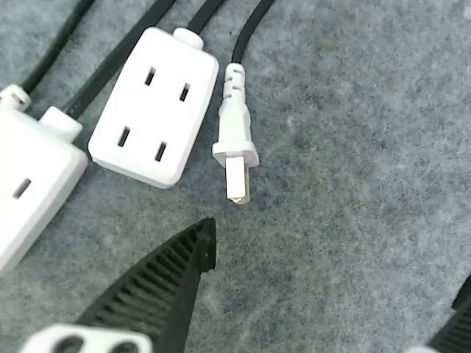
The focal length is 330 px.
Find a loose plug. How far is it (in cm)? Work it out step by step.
Location: (238, 140)
Endpoints: (224, 84), (243, 203)
Size in the image = sqrt((243 - 224)**2 + (203 - 84)**2) = 121 px
Physical size ~ 4.5 cm
Distance = focal length * physical size / size in the image = 330 * 4.5 / 121 = 12.3 cm
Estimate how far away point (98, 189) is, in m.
0.122
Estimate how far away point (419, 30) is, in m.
0.155
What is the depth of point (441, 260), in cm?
15.4
